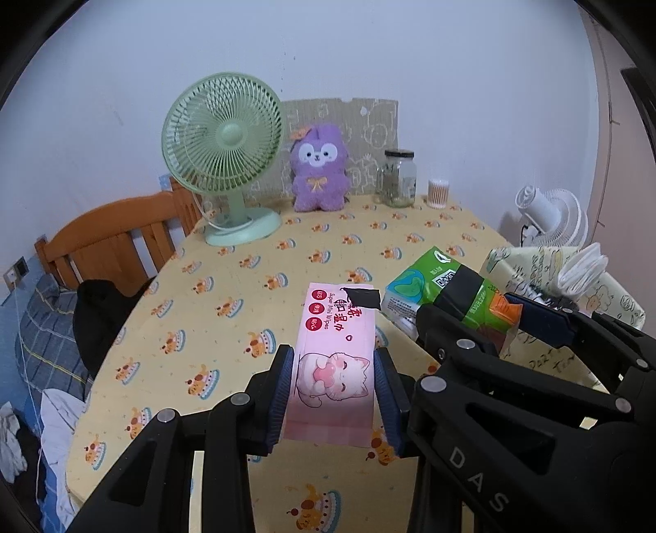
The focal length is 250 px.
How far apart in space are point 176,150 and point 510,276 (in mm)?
455

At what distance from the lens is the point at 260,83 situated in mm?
304

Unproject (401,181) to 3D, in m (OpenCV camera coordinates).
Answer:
(0.168, -0.249, 0.547)

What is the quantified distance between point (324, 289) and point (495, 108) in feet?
2.791

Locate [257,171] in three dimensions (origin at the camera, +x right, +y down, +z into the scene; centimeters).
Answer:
(-13.2, -20.8, 40.9)

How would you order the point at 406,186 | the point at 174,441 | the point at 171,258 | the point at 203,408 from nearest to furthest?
the point at 174,441, the point at 203,408, the point at 171,258, the point at 406,186

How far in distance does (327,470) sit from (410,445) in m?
0.131

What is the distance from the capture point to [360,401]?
10.6cm

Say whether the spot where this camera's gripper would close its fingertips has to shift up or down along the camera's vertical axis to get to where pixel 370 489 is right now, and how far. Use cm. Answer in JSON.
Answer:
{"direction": "down", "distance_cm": 11.2}

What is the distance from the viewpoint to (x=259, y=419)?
71 millimetres

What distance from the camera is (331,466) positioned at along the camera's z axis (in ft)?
0.514

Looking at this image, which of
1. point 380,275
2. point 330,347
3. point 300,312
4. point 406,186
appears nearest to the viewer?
point 330,347

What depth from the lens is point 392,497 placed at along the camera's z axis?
0.131 m

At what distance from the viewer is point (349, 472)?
15.2cm

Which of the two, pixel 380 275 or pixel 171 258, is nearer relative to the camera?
pixel 380 275

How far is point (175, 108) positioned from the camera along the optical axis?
25.1cm

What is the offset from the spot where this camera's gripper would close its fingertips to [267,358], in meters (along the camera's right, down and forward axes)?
(-0.065, 0.039, 0.117)

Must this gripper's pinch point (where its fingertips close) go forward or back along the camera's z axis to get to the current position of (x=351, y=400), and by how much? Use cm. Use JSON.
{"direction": "back", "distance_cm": 2.4}

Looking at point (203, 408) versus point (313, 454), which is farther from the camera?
point (203, 408)

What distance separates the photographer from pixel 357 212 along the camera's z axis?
0.562 meters

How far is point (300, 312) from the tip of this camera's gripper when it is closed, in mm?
175

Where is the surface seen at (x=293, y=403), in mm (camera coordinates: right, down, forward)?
(-17, 54, 107)

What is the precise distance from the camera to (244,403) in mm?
75

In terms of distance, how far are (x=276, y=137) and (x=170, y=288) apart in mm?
319

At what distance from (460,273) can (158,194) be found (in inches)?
29.92

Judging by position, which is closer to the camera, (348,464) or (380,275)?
(348,464)

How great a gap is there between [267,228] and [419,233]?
304 millimetres
